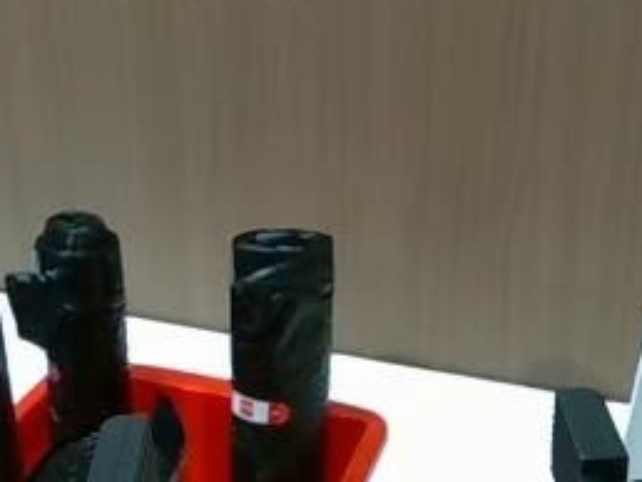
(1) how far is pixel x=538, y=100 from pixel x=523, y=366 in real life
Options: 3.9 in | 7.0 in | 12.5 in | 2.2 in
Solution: 7.0 in
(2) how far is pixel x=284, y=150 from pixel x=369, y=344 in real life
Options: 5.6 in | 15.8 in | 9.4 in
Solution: 5.6 in
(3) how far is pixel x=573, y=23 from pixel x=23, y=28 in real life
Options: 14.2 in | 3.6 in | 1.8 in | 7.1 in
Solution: 14.2 in
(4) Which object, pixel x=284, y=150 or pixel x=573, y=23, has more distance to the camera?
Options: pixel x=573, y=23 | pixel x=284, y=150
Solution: pixel x=284, y=150
